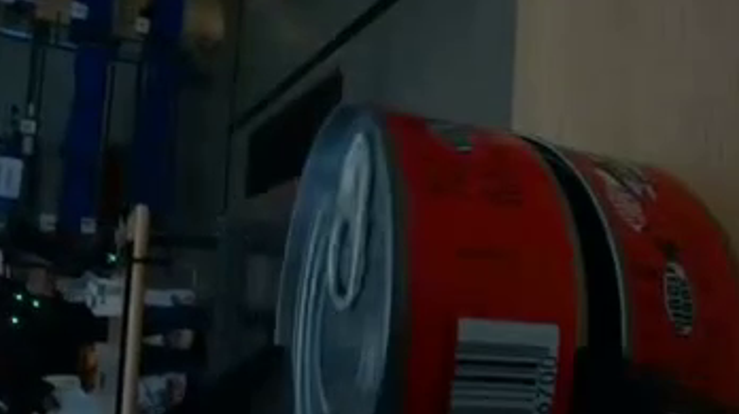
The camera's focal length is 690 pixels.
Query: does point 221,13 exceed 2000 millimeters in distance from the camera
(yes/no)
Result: Yes
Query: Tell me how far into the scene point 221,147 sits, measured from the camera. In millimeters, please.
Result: 4051 millimeters
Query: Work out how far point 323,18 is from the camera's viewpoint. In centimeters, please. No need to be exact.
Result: 307 centimeters
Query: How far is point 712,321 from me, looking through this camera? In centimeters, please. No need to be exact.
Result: 11 centimeters
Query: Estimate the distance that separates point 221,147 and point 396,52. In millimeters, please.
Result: 1978 millimeters
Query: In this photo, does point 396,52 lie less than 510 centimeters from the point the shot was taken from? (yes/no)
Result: Yes
